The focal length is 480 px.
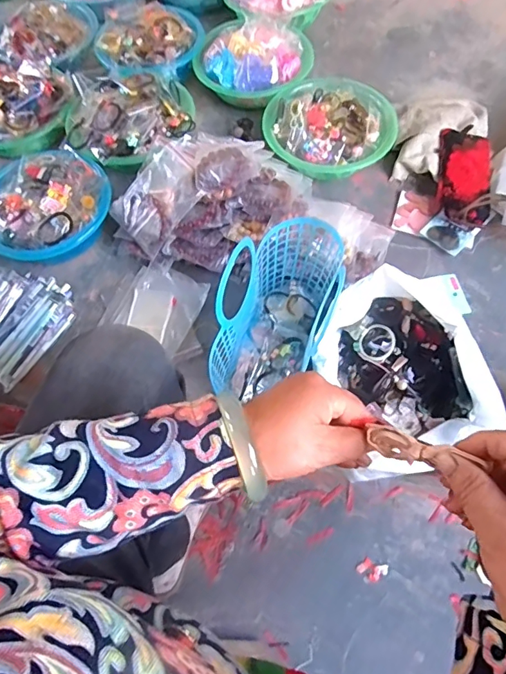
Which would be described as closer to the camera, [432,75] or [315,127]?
[315,127]

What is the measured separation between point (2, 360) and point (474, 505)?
2.305 ft

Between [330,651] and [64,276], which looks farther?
[64,276]

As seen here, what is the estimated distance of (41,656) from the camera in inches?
8.00

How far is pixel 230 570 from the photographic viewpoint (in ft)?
2.603

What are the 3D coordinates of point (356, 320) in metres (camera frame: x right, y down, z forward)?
(0.148, -0.023, 0.681)

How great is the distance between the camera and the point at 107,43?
0.985 metres

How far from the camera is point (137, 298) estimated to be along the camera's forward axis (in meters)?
0.805

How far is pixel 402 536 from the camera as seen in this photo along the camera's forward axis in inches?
31.77

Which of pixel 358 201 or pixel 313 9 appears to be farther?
pixel 313 9

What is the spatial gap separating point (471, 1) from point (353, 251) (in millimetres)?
840

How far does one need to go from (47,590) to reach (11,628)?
0.103 ft

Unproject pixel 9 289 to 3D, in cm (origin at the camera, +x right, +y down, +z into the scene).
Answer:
(-39.6, -7.7, 78.1)

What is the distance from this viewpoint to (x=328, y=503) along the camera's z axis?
0.834 m

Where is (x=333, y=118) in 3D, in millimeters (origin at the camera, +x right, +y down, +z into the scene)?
(149, -407, 890)

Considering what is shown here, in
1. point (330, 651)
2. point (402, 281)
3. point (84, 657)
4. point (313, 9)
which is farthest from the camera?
point (313, 9)

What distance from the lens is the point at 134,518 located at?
0.295 m

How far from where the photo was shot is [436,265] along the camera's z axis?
0.816 meters

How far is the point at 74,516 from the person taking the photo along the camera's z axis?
284mm

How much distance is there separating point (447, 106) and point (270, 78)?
0.343m

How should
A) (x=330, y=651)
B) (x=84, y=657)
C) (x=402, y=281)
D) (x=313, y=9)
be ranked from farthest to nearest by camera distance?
(x=313, y=9) → (x=330, y=651) → (x=402, y=281) → (x=84, y=657)

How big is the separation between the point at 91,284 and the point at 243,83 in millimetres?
484

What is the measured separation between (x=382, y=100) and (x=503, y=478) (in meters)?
0.834
